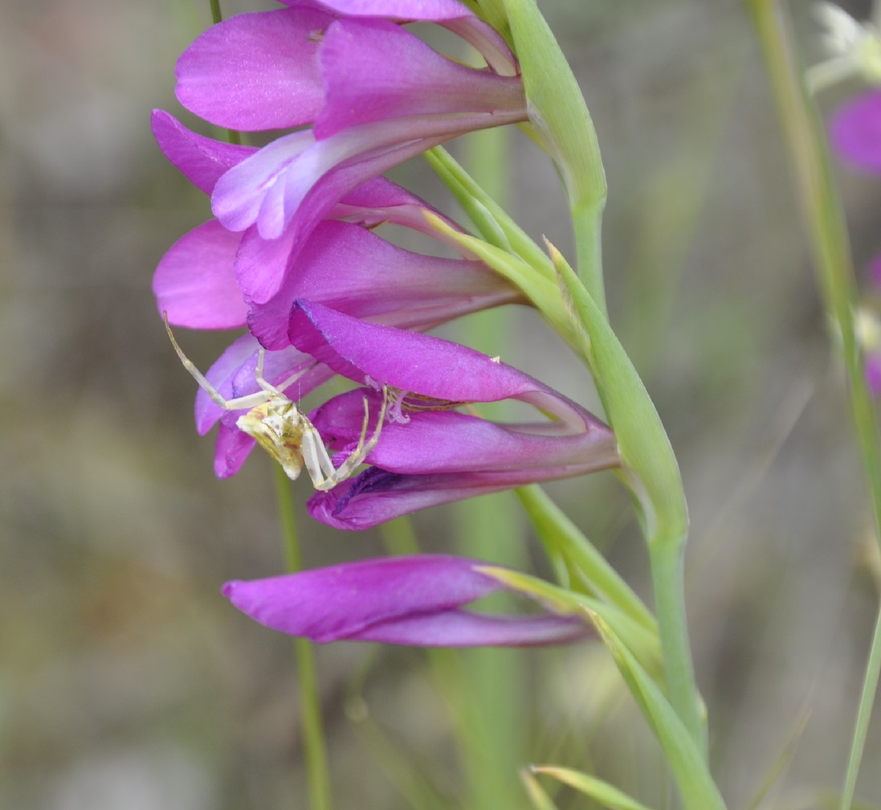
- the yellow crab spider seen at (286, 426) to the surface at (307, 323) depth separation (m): 0.02
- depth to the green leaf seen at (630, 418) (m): 0.12
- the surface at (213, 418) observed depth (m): 0.13
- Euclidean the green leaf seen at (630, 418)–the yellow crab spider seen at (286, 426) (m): 0.04
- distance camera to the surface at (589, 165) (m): 0.12
